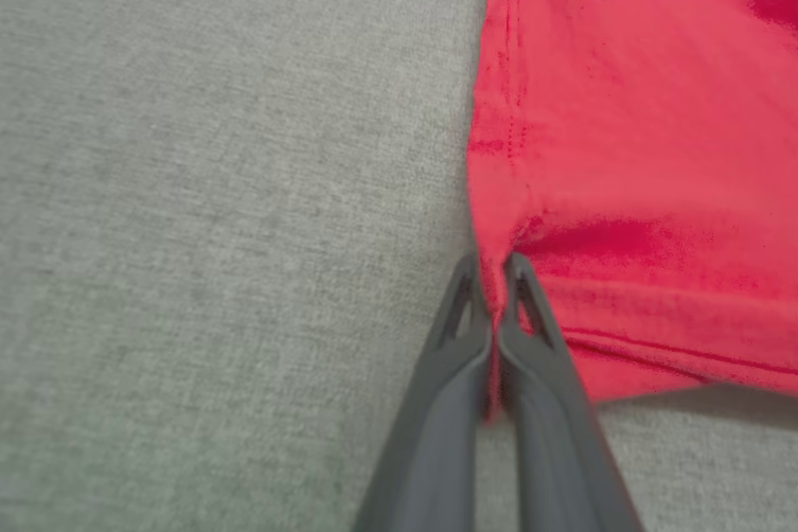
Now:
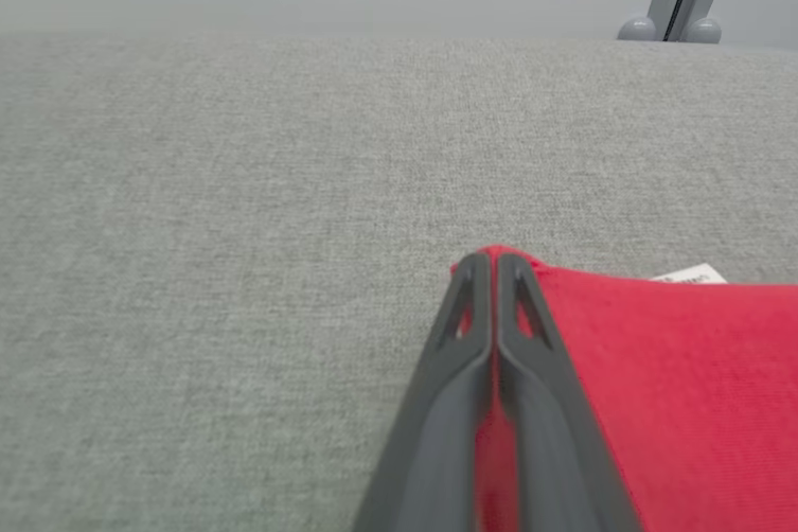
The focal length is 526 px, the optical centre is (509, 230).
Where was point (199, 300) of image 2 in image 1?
out of view
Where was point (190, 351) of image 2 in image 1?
out of view
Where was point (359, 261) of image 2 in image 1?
out of view
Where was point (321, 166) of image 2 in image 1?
out of view
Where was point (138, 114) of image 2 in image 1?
out of view
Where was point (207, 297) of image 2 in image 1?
out of view
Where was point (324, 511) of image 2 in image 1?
out of view
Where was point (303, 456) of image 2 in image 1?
out of view
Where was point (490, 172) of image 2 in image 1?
out of view
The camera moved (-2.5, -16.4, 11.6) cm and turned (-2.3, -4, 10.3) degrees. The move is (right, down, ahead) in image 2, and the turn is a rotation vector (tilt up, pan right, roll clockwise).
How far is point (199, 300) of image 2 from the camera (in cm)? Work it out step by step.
Same point in image 1: out of view, so can't triangulate
Estimated depth: about 13.8 cm
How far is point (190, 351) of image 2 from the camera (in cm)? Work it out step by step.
Same point in image 1: out of view, so can't triangulate
Estimated depth: about 12.7 cm
